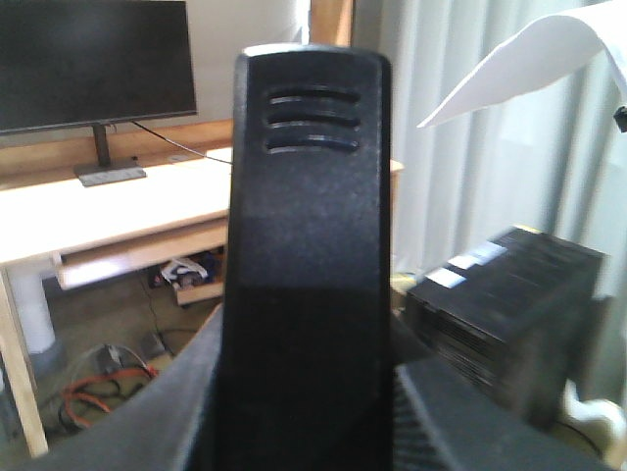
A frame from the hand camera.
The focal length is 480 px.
[request] Is the stapler located at (x=309, y=244) or the point at (x=131, y=299) the nearer one?
[reply] The closer one is the stapler located at (x=309, y=244).
[request] I'd like to know the distance between the point at (x=599, y=358) and the point at (x=35, y=418). (in cm)
[reply] approx 142.9 centimetres
[request] At what distance from the camera does the point at (x=35, y=418) appear? (in cm)
[reply] It's 110.6 centimetres away.
[request] what is distance between the stapler located at (x=309, y=244) and the point at (x=214, y=217)
(in cm)
[reply] Looks like 108.6 centimetres.
[request] Give the 3D distance separating the point at (x=320, y=380) and the point at (x=181, y=410). (in cm)
[reply] Best guess: 2.7 centimetres.
[request] I want the one farther from the camera, the point at (x=320, y=380) or the point at (x=214, y=217).
[reply] the point at (x=214, y=217)
